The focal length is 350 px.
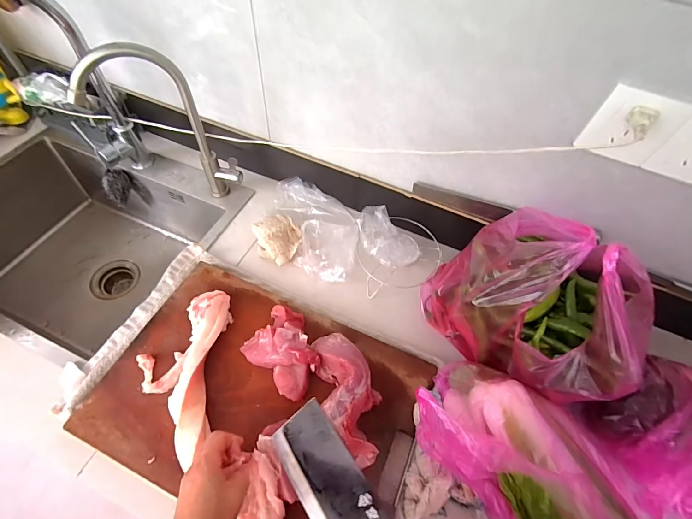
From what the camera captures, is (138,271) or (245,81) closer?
(245,81)

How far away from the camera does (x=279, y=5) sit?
0.49 metres

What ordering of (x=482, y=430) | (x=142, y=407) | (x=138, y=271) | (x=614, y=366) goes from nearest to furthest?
1. (x=614, y=366)
2. (x=482, y=430)
3. (x=142, y=407)
4. (x=138, y=271)

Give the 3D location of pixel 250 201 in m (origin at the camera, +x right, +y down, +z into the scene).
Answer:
(-0.205, -0.124, 0.749)

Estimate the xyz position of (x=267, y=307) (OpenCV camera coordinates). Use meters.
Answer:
(-0.131, 0.080, 0.583)

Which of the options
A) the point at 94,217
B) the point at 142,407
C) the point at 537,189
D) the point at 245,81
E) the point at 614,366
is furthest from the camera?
the point at 94,217

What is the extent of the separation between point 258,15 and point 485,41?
1.084 feet

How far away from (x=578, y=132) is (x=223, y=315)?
0.56m

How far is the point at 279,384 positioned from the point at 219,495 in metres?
0.17

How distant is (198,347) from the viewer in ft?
1.67

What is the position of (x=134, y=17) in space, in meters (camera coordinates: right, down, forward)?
(-0.380, -0.435, 0.629)

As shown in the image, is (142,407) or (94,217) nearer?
(142,407)

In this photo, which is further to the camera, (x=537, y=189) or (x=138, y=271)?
(x=138, y=271)

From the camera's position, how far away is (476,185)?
59.5 cm

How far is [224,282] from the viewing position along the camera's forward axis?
0.60m

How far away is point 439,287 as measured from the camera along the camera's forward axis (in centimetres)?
53.7

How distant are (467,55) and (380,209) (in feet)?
0.92

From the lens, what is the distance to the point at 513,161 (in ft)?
1.78

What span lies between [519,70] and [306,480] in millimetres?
547

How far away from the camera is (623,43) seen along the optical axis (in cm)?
38.4

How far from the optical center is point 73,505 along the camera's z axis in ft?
3.28

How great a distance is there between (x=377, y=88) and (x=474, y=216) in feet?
0.91

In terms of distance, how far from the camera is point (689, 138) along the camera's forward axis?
1.365 ft
